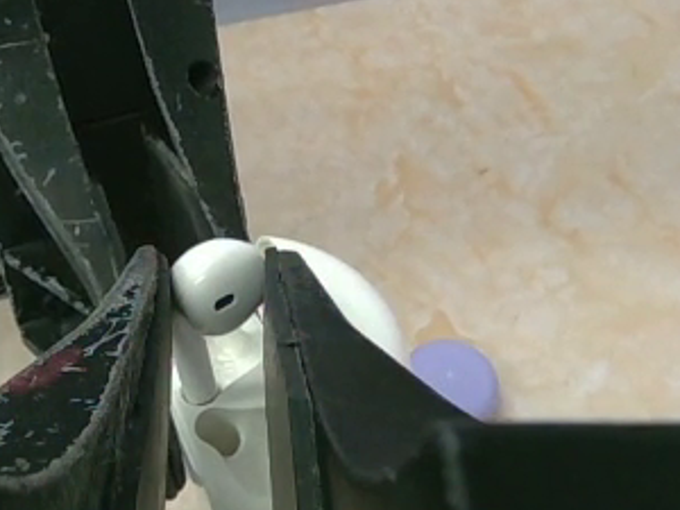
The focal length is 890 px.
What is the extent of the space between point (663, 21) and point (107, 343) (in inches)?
26.39

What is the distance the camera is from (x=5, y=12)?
0.588 ft

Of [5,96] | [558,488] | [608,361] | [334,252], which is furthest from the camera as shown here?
[334,252]

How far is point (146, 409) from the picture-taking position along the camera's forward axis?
85mm

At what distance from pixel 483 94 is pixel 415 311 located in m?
0.198

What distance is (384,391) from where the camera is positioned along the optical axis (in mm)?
91

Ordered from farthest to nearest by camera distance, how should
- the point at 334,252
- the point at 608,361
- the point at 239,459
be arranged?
the point at 334,252
the point at 608,361
the point at 239,459

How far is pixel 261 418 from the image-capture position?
5.97 inches

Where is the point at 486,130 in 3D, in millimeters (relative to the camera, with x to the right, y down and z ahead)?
(97, -84, 604)

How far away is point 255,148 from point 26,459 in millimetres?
532

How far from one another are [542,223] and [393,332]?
415mm

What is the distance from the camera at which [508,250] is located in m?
0.535

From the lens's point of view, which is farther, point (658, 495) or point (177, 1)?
point (177, 1)

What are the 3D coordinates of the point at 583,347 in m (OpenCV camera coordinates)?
(0.128, 0.048, 0.493)

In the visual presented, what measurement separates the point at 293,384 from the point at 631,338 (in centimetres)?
43.4

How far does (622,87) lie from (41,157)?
0.531 m

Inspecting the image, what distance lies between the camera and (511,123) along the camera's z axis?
1.998 feet

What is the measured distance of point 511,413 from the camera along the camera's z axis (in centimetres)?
46.7

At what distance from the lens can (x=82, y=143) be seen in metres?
0.211

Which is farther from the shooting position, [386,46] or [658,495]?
[386,46]

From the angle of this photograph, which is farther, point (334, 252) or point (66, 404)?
point (334, 252)

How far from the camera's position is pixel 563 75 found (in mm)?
642

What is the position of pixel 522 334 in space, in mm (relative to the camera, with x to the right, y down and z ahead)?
(97, 41, 497)
